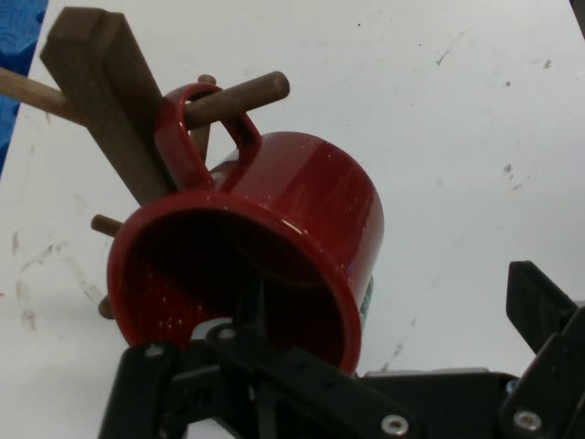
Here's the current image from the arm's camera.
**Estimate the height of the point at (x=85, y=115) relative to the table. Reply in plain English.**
It's 0.287 m up.

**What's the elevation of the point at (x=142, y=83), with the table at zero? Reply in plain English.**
Its height is 0.291 m.

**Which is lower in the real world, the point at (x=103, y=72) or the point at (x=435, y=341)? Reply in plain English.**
The point at (x=435, y=341) is lower.

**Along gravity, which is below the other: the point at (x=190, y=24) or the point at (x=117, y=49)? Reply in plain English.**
The point at (x=190, y=24) is lower.

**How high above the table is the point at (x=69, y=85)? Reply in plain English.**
Its height is 0.300 m.

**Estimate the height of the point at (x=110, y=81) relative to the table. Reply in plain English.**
Its height is 0.303 m.

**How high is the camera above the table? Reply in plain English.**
It's 0.428 m up.

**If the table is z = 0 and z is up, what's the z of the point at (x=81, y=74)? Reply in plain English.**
Its height is 0.305 m.

